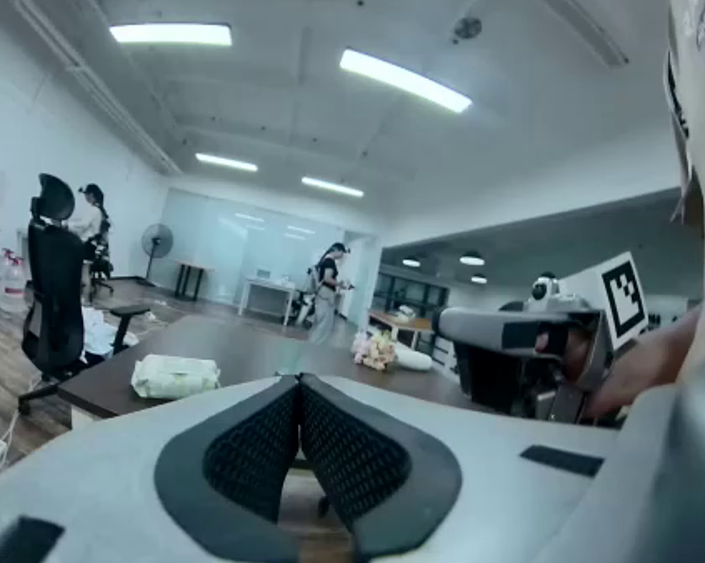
Question: Need depth of the spot at column 455, row 392 from the camera. Report lengths in centimetres.
Answer: 96.7 cm

Question: whether the spot at column 369, row 375 is farther from the viewer than the spot at column 375, row 430
Answer: Yes

Question: Figure out whether the spot at column 232, row 255 or the spot at column 259, row 427 is nearer the camera.
Answer: The spot at column 259, row 427

Question: Seen from the camera, which is farther off, the spot at column 345, row 190 or the spot at column 359, row 105?
Answer: The spot at column 345, row 190

Question: How distant is the spot at column 455, row 392 from the spot at column 259, row 427? Report lengths in centimetres.
Answer: 106.2 cm

